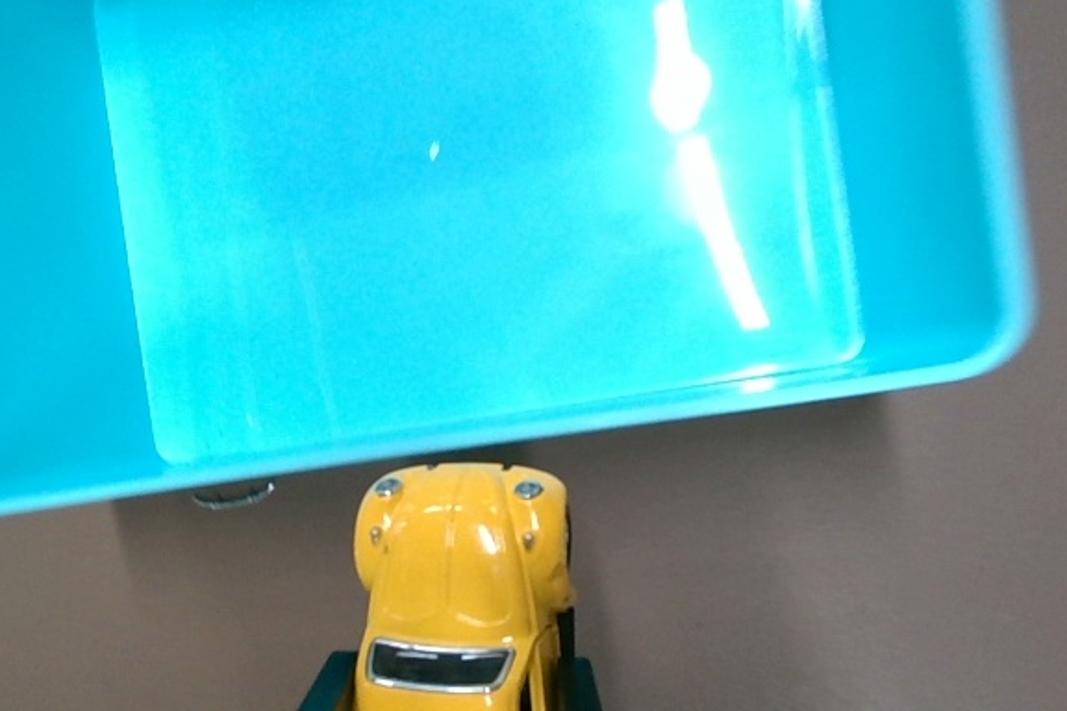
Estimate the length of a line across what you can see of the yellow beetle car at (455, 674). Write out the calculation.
Actual span ~ 4.0 cm
Edge pixels: (359, 674), (555, 676)
Span in pixels = sqrt((555 - 359)**2 + (676 - 674)**2) = 196 px
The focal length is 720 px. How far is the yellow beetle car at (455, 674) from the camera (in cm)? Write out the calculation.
Distance from the camera = focal length * actual span / span in pixels = 720 * 4.0 / 196 = 14.7 cm
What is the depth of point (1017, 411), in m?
0.24
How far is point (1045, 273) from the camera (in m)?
0.24
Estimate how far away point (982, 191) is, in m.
0.17
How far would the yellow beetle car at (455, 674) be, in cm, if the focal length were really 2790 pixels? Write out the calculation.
Distance from the camera = focal length * actual span / span in pixels = 2790 * 4.0 / 196 = 56.9 cm
